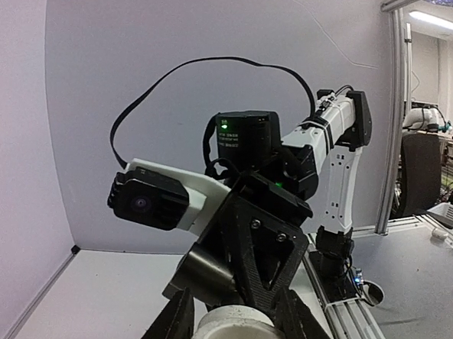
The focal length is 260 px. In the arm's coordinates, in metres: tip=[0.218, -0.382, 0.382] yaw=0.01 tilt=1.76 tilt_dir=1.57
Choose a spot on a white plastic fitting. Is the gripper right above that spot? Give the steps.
White plastic fitting: pixel (233, 327)
Going straight down, the gripper lands at: (239, 303)
Gap right in the image ≈ -0.001 m
Gap up in the image ≈ -0.016 m
Image right, in the arm's axes = (cos(yaw), sin(yaw)) = (cos(0.01), sin(0.01)) = (1.000, 0.010)
Image up, in the arm's axes = (-sin(yaw), cos(yaw)) = (-0.010, 1.000)
Move = gap right × image right + gap up × image up = -0.001 × (1.000, 0.010) + (-0.016) × (-0.010, 1.000) = (-0.001, -0.016) m
Goal = tip + move = (0.218, -0.382) + (-0.001, -0.016) = (0.217, -0.398) m
Length of the move = √((-0.001)² + (-0.016)²) = 0.016 m
Lined up (within 0.02 m)? 0.016 < 0.02, so yes
